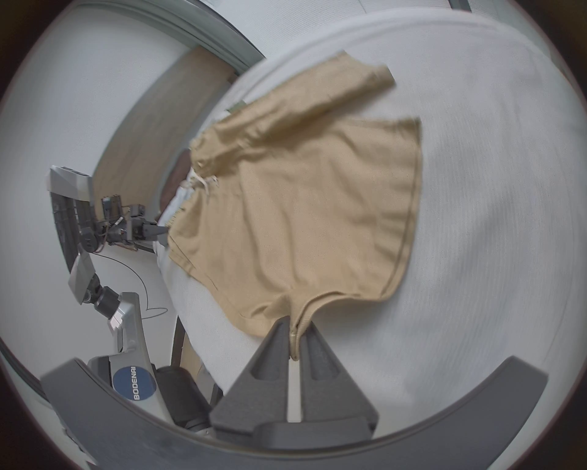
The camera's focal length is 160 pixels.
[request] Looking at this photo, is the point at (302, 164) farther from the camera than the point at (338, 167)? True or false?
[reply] true
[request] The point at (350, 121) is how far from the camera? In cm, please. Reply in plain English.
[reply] I'd say 15.0 cm.
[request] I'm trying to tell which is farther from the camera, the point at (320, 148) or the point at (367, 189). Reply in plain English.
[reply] The point at (320, 148) is further.
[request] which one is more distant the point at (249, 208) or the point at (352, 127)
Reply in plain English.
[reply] The point at (249, 208) is further away.
